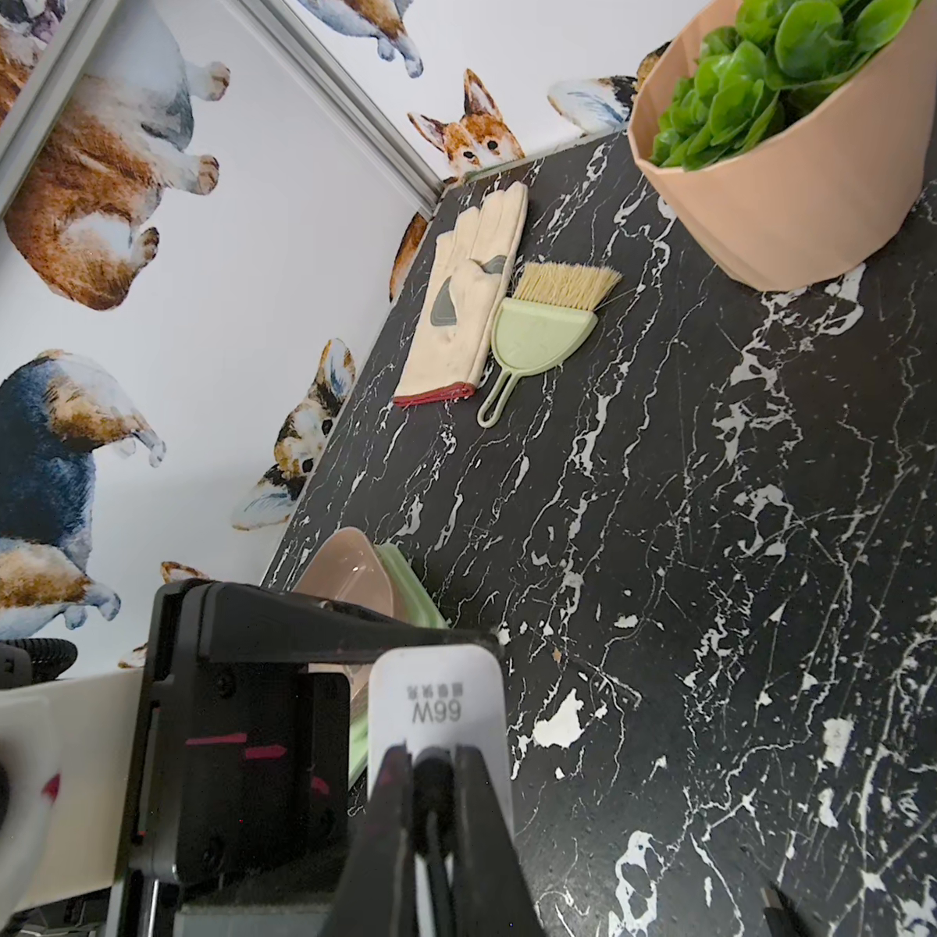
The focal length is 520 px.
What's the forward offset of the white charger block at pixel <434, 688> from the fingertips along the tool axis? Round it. 0.01 meters.
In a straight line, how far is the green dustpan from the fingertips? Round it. Estimated at 0.43 meters.
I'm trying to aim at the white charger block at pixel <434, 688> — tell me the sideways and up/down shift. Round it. Move 0.00 meters left and 0.01 meters up.
